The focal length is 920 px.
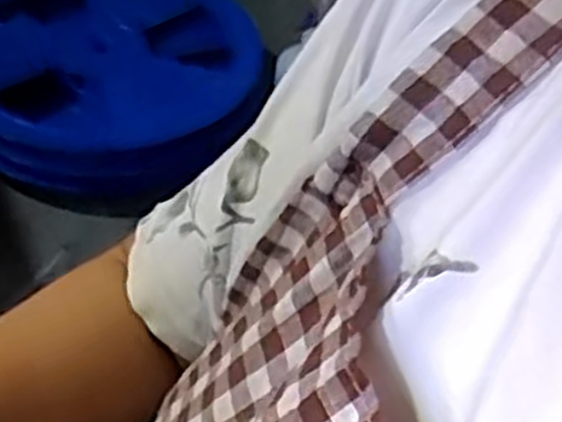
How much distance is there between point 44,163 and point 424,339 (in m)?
0.652

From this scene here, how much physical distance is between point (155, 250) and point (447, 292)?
0.532 feet

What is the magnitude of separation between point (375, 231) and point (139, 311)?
14.1 cm

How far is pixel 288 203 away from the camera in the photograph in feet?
0.915

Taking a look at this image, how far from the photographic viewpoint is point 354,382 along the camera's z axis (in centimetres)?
21.5

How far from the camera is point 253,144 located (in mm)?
316

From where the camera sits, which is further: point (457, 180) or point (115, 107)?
point (115, 107)

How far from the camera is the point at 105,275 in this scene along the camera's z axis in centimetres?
38.1

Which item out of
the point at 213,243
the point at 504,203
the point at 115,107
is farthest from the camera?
the point at 115,107

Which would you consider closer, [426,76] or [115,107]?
[426,76]

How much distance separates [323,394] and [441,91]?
0.086 metres

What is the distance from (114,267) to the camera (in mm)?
382

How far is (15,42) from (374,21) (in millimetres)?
733

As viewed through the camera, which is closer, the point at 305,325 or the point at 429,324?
the point at 429,324

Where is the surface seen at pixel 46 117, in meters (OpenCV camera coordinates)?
(-0.224, -0.089, 0.872)

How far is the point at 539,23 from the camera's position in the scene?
23.8 cm

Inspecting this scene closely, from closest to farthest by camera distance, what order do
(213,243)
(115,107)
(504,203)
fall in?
(504,203), (213,243), (115,107)

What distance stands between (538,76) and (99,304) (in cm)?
20.0

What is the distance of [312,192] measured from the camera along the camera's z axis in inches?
10.70

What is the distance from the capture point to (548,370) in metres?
0.204

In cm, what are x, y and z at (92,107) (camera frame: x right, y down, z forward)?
(-18.3, -10.1, 88.8)

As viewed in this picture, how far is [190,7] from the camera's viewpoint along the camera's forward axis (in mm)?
1023

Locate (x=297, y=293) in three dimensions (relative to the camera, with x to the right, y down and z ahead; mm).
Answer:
(5, 23, 263)
